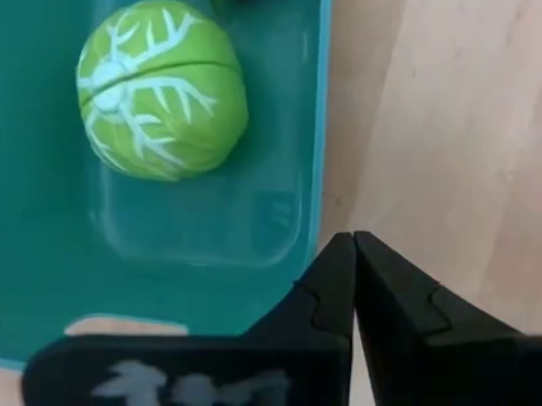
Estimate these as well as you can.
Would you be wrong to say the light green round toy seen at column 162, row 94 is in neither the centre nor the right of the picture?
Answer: No.
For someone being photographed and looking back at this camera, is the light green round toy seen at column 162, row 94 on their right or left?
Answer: Right.
